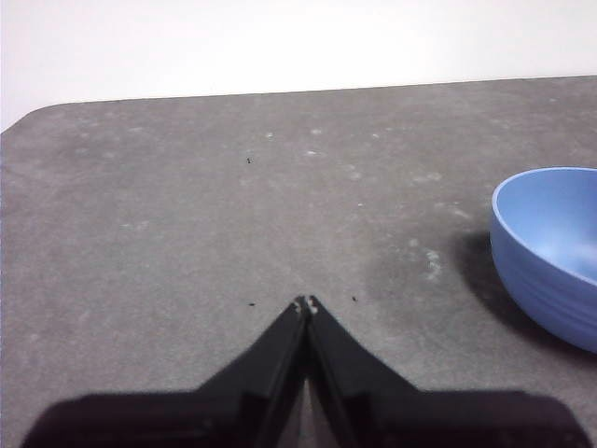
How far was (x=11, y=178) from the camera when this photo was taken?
1.570ft

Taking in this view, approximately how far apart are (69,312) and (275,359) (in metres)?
0.265

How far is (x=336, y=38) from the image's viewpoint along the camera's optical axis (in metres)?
0.721

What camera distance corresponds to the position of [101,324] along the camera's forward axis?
0.951ft

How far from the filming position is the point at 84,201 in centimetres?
43.2

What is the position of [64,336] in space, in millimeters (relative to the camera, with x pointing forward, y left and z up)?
(281, 159, -74)

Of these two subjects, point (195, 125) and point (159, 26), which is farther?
point (159, 26)

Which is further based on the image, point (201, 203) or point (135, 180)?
point (135, 180)

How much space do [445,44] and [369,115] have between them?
0.787 feet

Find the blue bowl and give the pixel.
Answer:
(550, 253)

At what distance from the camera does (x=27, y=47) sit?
0.663 metres

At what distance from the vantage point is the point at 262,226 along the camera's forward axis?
1.277ft

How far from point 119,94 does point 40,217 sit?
1.265ft

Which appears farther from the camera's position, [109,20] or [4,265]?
[109,20]

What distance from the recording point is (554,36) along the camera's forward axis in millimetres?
769

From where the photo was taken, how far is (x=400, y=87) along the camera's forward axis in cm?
76.5

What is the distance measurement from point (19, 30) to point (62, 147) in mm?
251

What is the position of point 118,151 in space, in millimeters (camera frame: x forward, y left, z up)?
(540, 237, 93)
